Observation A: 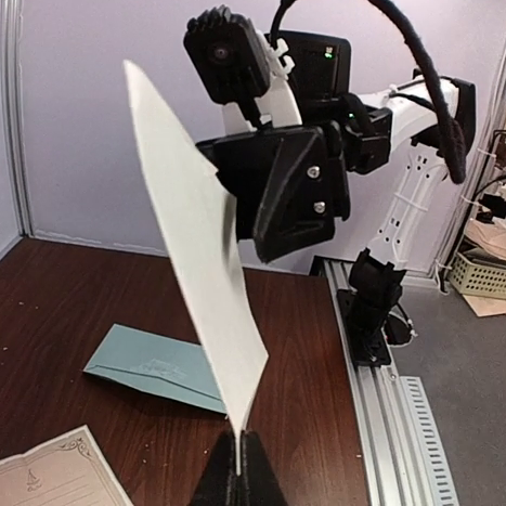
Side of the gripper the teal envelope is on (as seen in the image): left
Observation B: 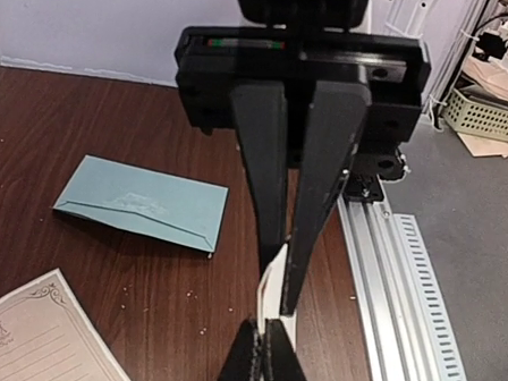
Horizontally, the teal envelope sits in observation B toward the left.
